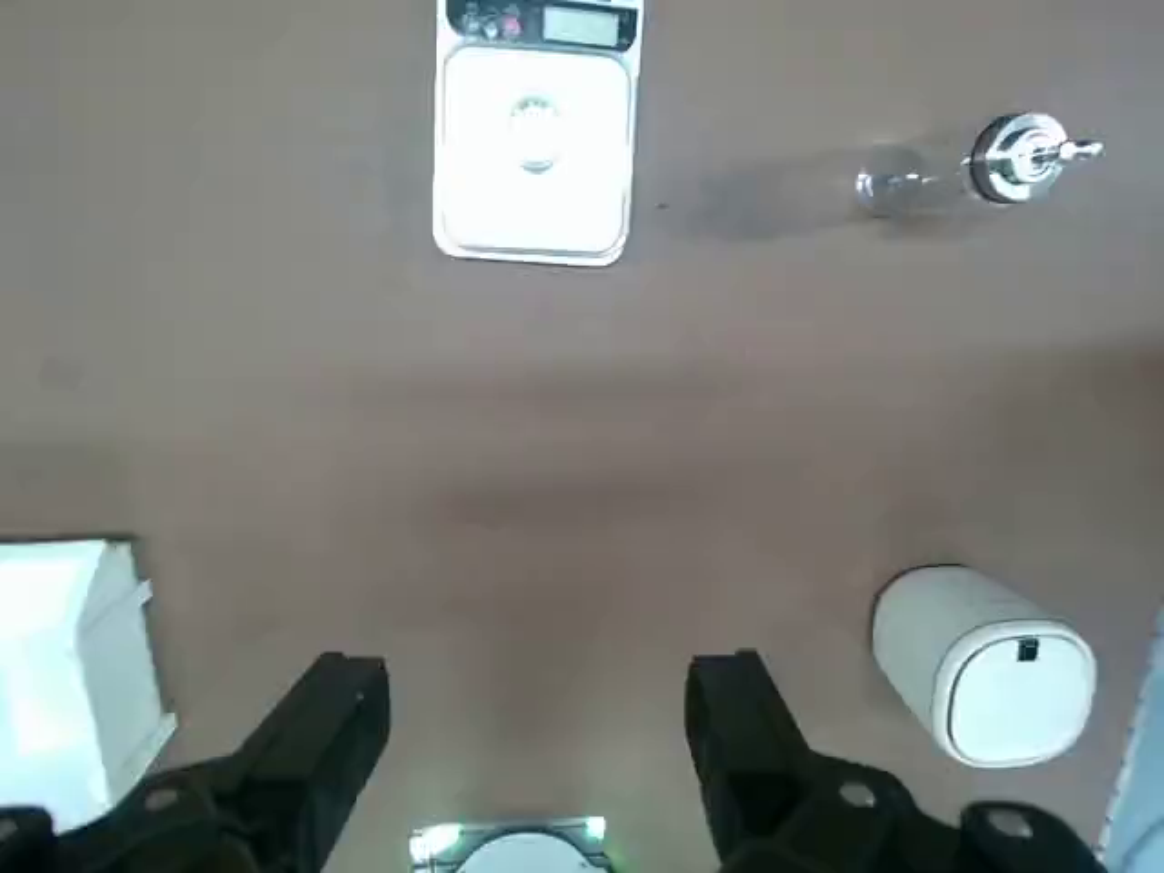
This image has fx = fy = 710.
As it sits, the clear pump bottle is 180 millimetres tall.
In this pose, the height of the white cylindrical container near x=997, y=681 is 140 millimetres.
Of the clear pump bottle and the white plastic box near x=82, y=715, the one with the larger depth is the white plastic box.
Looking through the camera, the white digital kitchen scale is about 511 millimetres away.
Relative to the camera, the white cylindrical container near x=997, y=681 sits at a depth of 557 millimetres.
